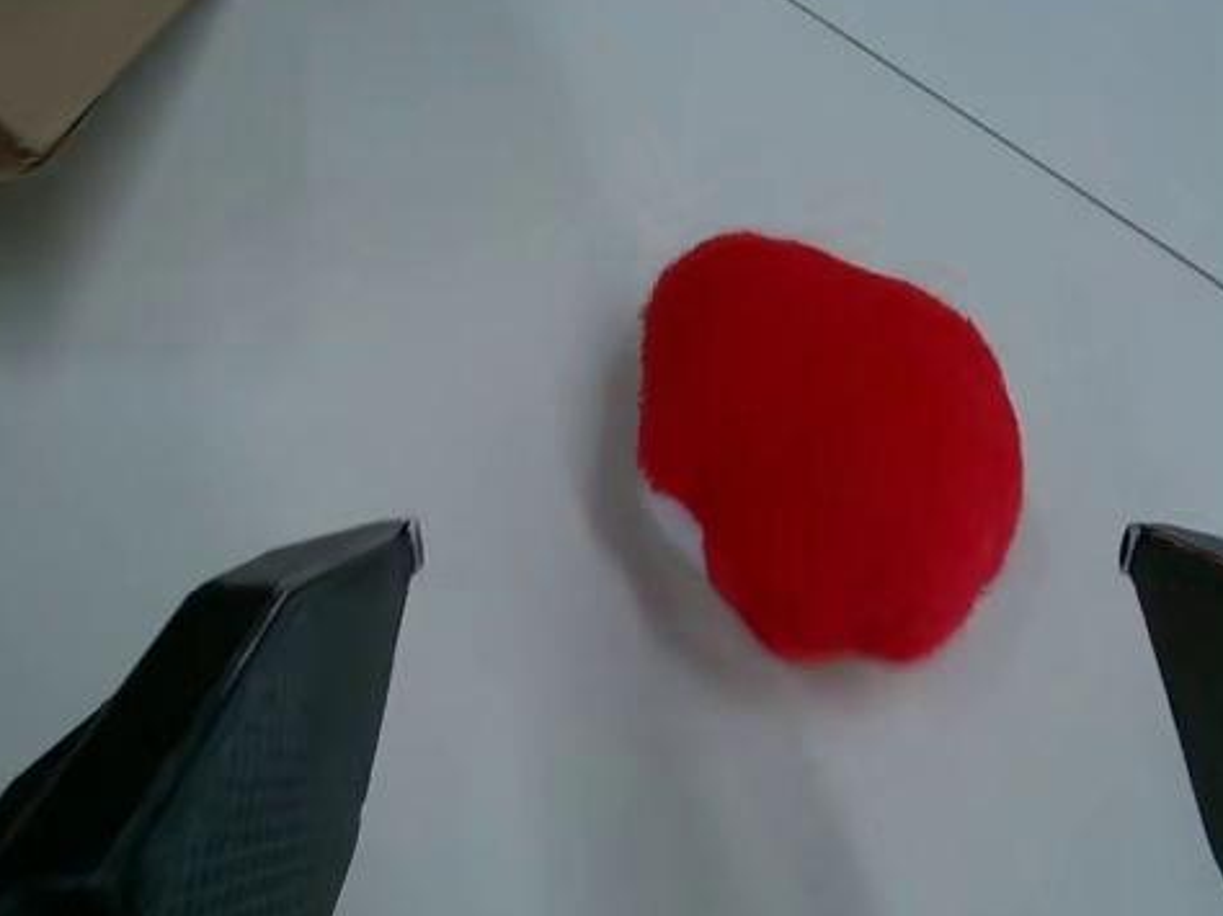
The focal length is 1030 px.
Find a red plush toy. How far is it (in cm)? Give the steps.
Position in the image: (837, 447)
Opposite edges: (638, 441), (1022, 460)
Span in pixels = sqrt((1022 - 638)^2 + (460 - 441)^2) = 384 px
Actual span: about 6.3 cm
Distance from the camera = focal length * actual span / span in pixels = 1030 * 6.3 / 384 = 16.9 cm
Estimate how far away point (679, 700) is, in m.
0.164
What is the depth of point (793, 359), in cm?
16.1
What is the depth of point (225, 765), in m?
0.062
